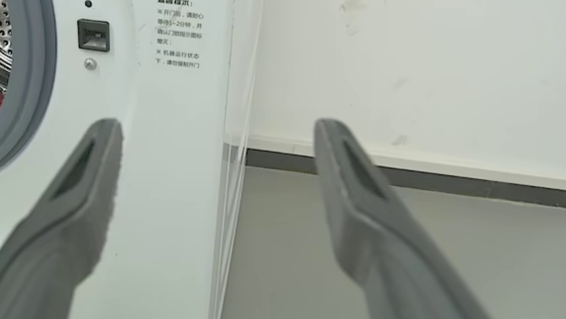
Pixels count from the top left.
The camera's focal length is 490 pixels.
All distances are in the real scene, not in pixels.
- the spot at x=186, y=113 / the spot at x=524, y=162 distance: 34.1 inches
- dist the spot at x=133, y=246 to the spot at x=376, y=118: 26.7 inches
- camera depth of the spot at x=39, y=51: 12.8 inches
- sensor-to-spot at x=186, y=113 distance: 13.0 inches
- farther from camera (the spot at x=437, y=6 vs the spot at x=301, y=124): the spot at x=301, y=124
- the spot at x=376, y=118 depth from viewpoint: 38.8 inches
